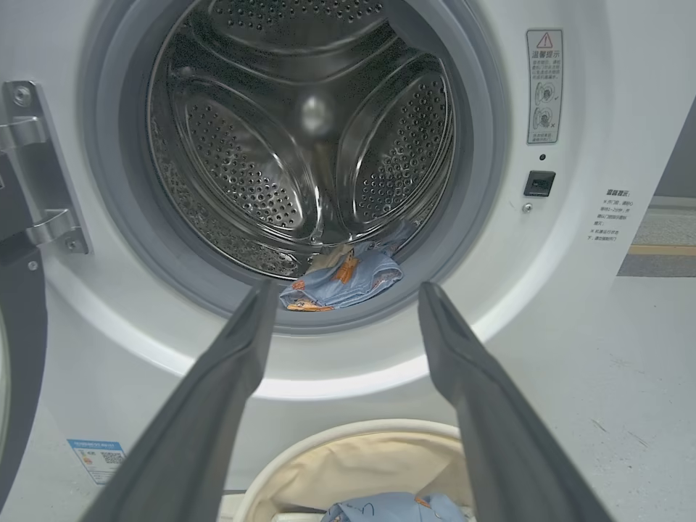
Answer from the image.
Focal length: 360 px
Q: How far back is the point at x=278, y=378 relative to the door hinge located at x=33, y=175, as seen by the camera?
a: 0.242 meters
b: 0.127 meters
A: b: 0.127 meters
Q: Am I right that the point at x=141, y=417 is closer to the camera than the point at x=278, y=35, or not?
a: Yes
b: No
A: a: Yes
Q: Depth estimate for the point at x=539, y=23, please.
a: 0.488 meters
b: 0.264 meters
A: b: 0.264 meters
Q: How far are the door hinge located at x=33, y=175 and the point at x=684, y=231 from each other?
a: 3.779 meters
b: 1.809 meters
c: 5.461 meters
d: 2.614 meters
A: b: 1.809 meters
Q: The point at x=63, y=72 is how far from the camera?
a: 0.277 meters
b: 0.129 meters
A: a: 0.277 meters
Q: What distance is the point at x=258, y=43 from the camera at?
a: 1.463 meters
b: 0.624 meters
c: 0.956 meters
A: b: 0.624 meters
